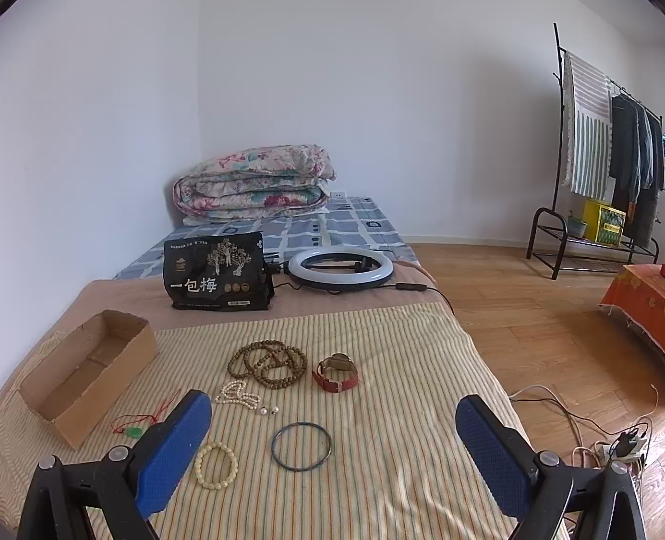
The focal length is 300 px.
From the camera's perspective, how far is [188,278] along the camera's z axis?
1.867ft

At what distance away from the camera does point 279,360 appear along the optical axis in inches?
17.04

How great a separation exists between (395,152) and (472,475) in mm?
1715

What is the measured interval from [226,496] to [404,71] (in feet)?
6.41

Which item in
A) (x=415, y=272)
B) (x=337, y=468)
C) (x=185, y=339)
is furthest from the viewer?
(x=415, y=272)

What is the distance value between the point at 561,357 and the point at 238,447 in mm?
1125

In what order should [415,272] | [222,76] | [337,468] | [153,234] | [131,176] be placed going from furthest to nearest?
[222,76], [153,234], [131,176], [415,272], [337,468]

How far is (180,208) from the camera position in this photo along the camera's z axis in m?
1.23

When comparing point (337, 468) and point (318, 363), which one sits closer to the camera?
point (337, 468)

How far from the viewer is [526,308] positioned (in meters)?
1.15

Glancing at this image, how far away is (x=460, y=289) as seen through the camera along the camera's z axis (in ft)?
4.36

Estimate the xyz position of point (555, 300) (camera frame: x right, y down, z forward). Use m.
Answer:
(1.158, 0.117, 1.212)

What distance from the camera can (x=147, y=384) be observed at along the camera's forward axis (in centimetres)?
37.3

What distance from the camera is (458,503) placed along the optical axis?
0.695ft

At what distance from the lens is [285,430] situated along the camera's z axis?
31.8 centimetres

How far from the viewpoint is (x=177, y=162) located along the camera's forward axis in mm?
1299

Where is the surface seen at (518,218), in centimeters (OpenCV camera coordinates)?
(133.6, -41.1, 181.8)

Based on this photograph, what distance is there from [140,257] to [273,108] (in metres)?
1.11

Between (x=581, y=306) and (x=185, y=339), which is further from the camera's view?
(x=581, y=306)

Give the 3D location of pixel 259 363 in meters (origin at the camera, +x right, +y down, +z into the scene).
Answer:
(-0.108, 0.135, 0.409)

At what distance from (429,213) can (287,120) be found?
1047 millimetres

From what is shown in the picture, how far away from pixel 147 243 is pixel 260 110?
1.00 metres

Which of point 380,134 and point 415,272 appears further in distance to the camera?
point 380,134
